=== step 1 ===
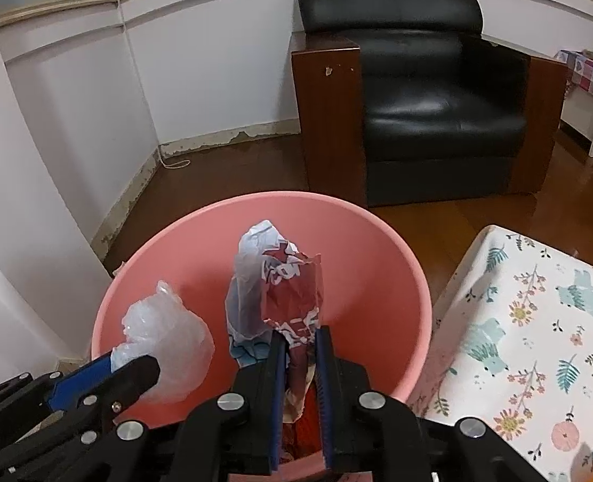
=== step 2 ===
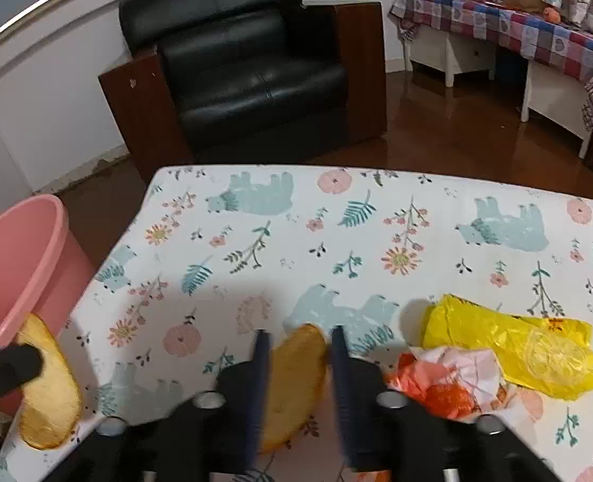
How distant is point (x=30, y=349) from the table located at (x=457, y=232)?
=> The distance is about 25.0cm.
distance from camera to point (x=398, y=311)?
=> Depth: 16.2cm.
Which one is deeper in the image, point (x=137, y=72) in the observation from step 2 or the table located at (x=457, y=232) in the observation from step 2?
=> It's point (x=137, y=72) in the observation from step 2.
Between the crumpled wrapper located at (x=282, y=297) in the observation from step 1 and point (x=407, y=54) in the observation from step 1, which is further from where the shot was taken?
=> It would be point (x=407, y=54) in the observation from step 1.
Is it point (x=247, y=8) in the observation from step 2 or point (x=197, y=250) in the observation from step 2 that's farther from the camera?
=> It would be point (x=247, y=8) in the observation from step 2.
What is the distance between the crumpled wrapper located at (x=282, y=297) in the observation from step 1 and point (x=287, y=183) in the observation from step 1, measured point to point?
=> approx 121.8cm
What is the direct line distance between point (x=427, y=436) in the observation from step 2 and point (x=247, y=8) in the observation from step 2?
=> About 154.2cm apart.
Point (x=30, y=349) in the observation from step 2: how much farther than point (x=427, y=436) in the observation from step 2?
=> 5.6cm farther.
